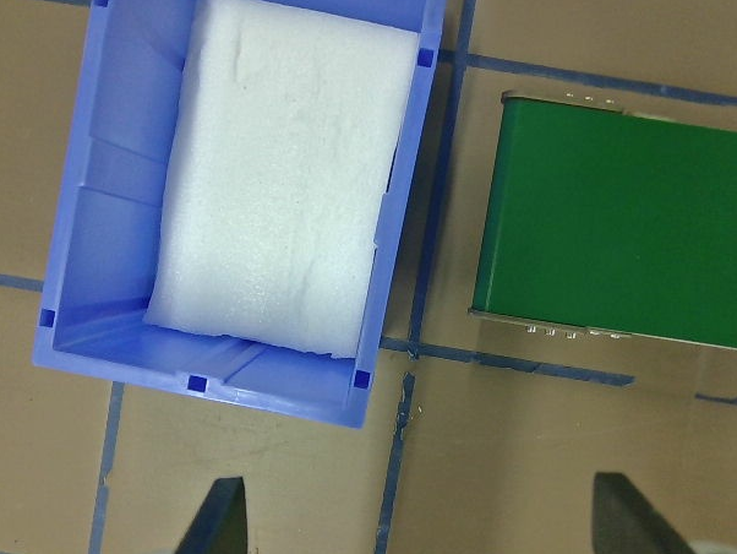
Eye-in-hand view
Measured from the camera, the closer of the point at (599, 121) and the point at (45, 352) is the point at (45, 352).
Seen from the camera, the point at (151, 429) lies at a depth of 18.7 in.
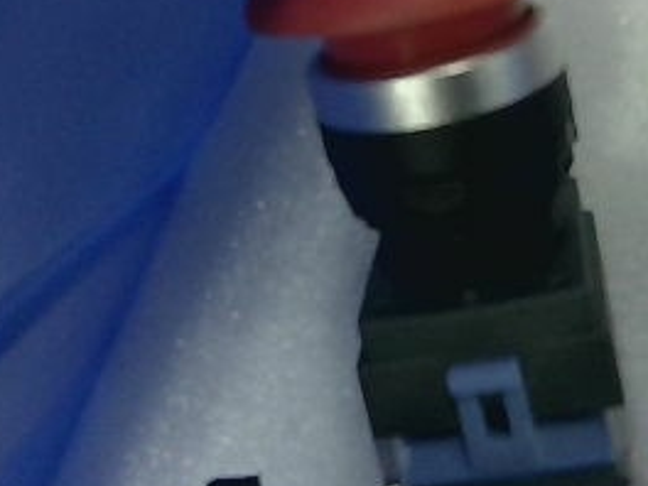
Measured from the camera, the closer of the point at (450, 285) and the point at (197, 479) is the point at (450, 285).
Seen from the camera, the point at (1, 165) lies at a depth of 3.8 in.
